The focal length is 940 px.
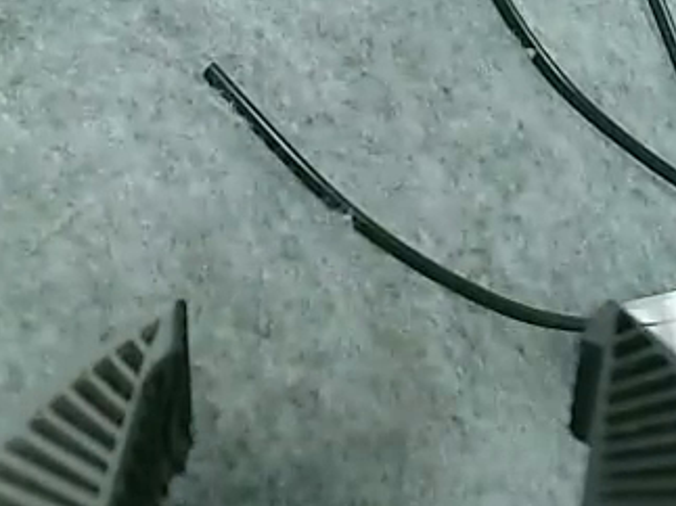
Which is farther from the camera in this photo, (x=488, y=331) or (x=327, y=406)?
(x=488, y=331)

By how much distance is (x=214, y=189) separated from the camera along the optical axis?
0.680ft

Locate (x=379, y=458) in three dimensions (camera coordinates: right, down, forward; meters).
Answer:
(0.009, 0.045, 0.212)

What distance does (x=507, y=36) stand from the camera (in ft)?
0.959

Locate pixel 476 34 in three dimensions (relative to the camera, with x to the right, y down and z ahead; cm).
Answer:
(4.2, -6.6, 28.4)

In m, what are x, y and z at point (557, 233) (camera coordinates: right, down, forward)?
(0.063, -0.006, 0.275)

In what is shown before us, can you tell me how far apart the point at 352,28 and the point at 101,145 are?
0.088 meters

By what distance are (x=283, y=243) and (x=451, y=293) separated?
0.162ft

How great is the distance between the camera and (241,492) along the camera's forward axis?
0.191 m

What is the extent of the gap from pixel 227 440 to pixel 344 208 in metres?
0.062

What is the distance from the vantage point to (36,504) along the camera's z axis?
8.7 cm

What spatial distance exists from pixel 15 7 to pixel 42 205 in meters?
0.044

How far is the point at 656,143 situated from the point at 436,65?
0.095m

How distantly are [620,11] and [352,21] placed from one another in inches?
5.11

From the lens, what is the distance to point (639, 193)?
30.5 cm

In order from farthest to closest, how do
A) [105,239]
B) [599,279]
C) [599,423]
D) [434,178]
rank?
[599,279] > [434,178] > [105,239] > [599,423]

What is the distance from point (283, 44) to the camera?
23.6 centimetres

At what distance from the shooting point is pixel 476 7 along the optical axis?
28.9 cm

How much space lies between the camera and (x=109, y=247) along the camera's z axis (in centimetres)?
18.9

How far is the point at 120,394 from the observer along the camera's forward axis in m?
0.103

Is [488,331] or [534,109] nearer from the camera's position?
[488,331]

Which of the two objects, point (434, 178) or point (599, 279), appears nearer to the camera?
point (434, 178)

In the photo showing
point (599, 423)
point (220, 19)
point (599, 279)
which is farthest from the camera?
point (599, 279)
